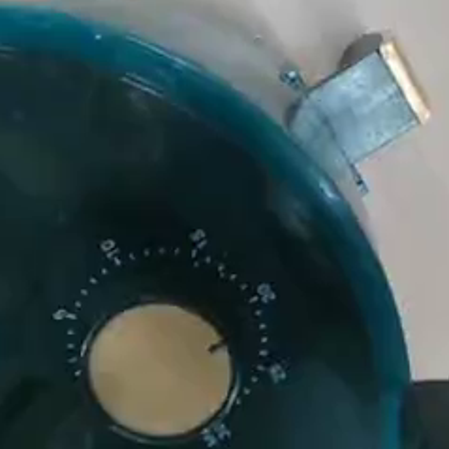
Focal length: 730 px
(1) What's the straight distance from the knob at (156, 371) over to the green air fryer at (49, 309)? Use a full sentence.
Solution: The green air fryer at (49, 309) lies at a distance from the knob at (156, 371) of about 3.4 cm.
